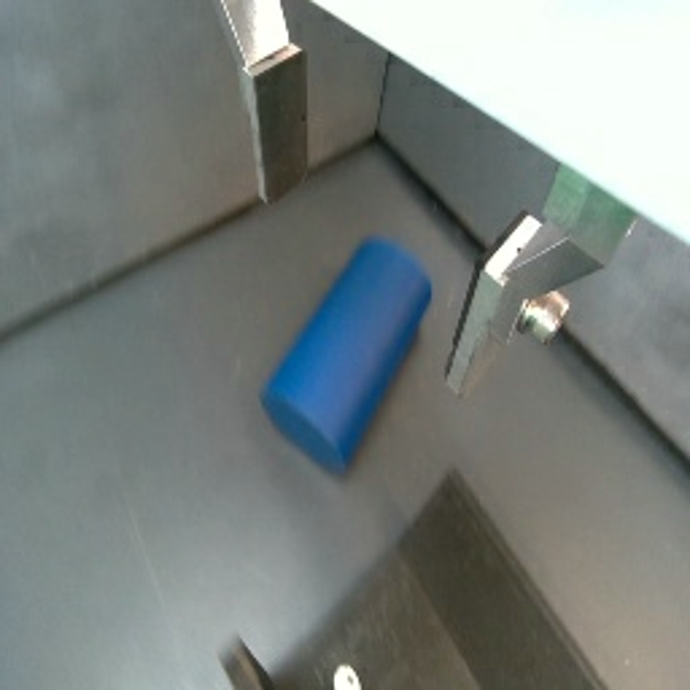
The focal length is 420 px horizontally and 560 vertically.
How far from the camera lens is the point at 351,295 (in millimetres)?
234

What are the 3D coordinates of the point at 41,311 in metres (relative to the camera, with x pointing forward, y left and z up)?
(0.260, 0.184, 0.017)

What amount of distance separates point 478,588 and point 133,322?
0.742 feet

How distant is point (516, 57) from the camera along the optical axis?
0.229 ft

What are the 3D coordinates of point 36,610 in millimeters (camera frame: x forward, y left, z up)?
(191, 137, -90)

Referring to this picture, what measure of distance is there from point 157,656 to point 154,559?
0.033 m

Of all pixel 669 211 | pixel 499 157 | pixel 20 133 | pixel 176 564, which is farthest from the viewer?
pixel 499 157

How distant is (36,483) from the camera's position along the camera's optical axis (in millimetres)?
217

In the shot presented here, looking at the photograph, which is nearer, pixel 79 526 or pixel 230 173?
pixel 79 526

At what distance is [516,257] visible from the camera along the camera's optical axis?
0.101 metres

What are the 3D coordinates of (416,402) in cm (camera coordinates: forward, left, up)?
(24.3, -4.6, -2.4)

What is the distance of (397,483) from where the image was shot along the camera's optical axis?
22.1cm

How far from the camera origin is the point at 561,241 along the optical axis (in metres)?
0.095

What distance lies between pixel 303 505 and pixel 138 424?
0.099 m

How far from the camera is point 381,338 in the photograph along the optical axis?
225mm

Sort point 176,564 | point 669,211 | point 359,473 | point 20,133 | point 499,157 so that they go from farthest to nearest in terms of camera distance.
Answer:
point 499,157, point 20,133, point 359,473, point 176,564, point 669,211

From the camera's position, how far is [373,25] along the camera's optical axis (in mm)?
88

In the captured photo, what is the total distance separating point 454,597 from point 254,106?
16.8 centimetres

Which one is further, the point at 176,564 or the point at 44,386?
the point at 44,386

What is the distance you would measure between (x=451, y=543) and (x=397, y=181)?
218 millimetres

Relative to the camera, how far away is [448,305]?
0.276m

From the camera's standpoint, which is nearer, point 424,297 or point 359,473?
point 359,473

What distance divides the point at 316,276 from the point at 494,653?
0.624ft
